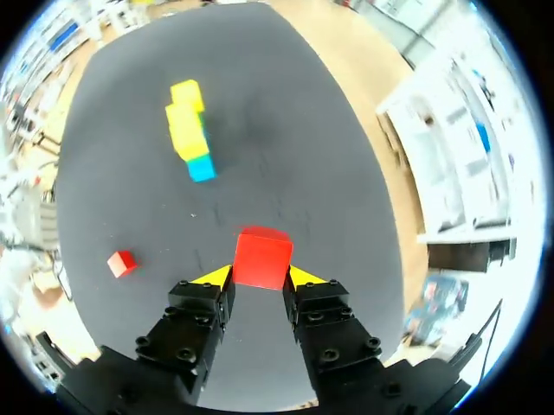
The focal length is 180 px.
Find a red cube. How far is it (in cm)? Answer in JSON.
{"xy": [264, 248], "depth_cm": 9.5}
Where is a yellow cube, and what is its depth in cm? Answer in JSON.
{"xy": [185, 91], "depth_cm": 17.6}
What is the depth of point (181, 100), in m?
0.17
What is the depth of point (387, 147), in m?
1.14
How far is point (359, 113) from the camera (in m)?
1.16
